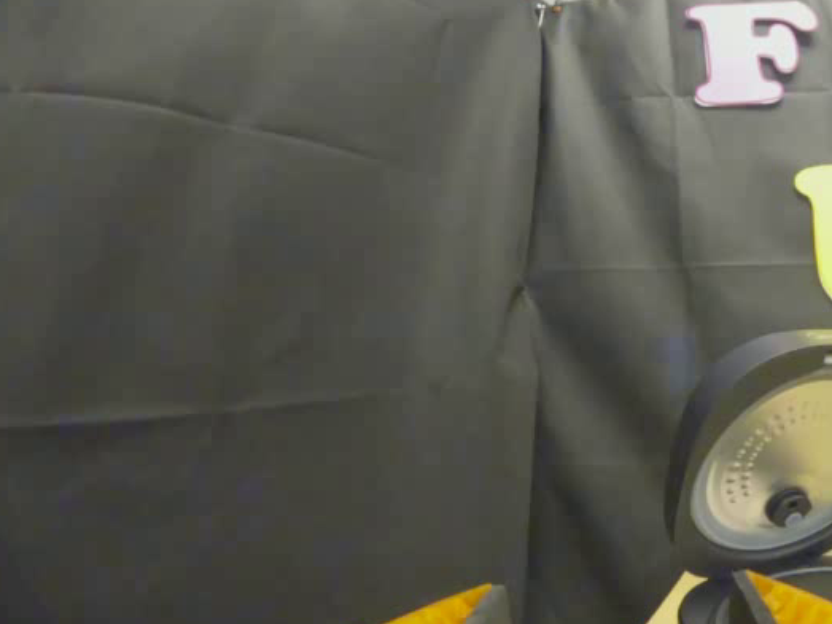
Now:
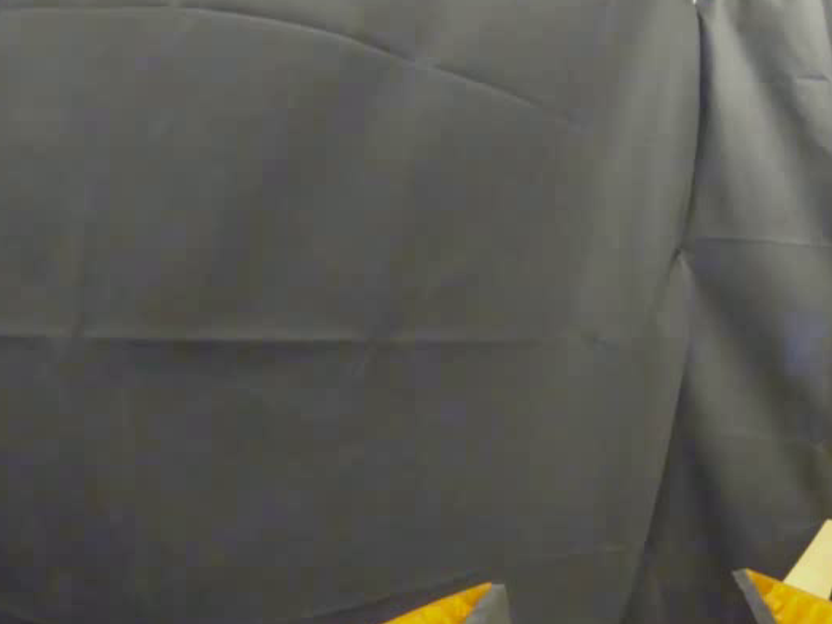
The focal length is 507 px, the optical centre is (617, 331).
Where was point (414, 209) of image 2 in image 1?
[238, 276]
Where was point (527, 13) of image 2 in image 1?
[351, 59]
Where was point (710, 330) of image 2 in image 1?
[560, 362]
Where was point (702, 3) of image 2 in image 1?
[547, 27]
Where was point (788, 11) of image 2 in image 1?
[632, 27]
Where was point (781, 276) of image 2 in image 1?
[625, 302]
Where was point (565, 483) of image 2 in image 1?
[429, 529]
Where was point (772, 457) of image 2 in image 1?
[639, 483]
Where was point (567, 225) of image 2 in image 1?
[396, 274]
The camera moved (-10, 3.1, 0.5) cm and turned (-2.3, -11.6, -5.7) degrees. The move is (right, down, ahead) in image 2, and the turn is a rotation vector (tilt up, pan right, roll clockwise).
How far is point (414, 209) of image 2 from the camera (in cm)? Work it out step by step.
Match in image 1: (238, 276)
Lens distortion: too large to triangulate
Depth ≈ 57.9 cm
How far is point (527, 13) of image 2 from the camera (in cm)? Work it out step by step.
Match in image 1: (351, 59)
Lens distortion: too large to triangulate
Depth ≈ 68.7 cm
